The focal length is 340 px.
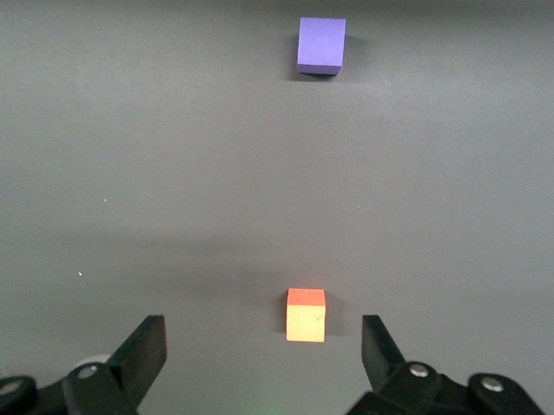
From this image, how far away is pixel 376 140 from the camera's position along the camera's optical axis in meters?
0.520

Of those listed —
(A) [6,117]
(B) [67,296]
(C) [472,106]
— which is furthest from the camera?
(B) [67,296]

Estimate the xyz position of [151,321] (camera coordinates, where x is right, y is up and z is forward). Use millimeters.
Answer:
(-54, -47, 140)

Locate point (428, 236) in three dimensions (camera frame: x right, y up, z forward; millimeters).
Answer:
(243, -45, 541)

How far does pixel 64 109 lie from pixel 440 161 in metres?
0.613

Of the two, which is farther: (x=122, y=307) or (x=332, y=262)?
(x=122, y=307)

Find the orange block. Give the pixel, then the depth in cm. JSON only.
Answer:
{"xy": [305, 316], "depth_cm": 52.3}

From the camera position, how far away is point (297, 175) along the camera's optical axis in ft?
1.770

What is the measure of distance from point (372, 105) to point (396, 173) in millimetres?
111

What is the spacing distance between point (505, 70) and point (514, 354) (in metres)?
0.466

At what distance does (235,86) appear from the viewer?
0.521 m

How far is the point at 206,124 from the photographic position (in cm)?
53.5

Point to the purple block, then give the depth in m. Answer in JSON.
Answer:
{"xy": [320, 45], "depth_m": 0.448}

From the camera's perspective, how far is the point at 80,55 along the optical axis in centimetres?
53.0

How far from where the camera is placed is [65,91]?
54.3 cm

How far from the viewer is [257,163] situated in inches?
21.29

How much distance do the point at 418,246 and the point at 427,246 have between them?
14 mm

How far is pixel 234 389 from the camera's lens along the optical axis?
624mm

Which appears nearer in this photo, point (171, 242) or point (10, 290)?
point (171, 242)
